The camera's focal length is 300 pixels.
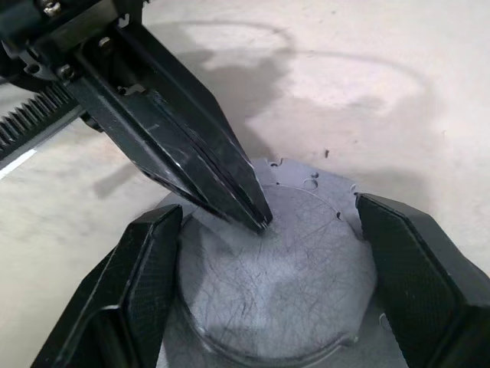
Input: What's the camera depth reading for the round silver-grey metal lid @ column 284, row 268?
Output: 87 mm
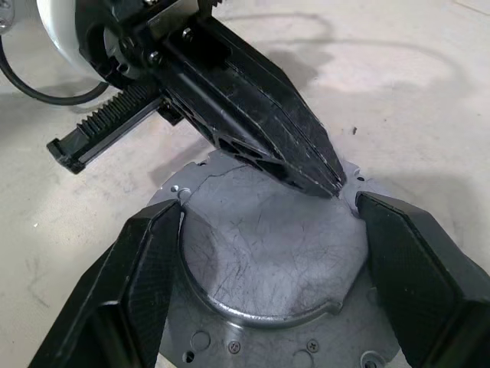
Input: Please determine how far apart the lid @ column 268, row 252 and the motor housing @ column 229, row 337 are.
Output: 26 mm
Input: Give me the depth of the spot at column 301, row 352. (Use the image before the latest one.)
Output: 75 mm
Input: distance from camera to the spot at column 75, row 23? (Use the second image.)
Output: 104 mm
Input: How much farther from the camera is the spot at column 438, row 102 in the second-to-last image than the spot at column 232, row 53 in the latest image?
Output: 82 mm
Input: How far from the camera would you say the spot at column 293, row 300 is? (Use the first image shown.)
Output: 82 mm
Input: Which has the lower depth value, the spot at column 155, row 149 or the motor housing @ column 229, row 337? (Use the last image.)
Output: the motor housing @ column 229, row 337
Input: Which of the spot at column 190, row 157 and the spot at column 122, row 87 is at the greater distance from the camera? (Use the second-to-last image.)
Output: the spot at column 122, row 87
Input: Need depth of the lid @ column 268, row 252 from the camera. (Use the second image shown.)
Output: 93 mm
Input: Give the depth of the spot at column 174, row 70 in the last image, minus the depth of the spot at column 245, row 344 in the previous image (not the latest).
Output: 24 mm
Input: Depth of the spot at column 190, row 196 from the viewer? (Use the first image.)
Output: 88 mm
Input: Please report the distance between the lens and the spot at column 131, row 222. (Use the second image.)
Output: 80 mm
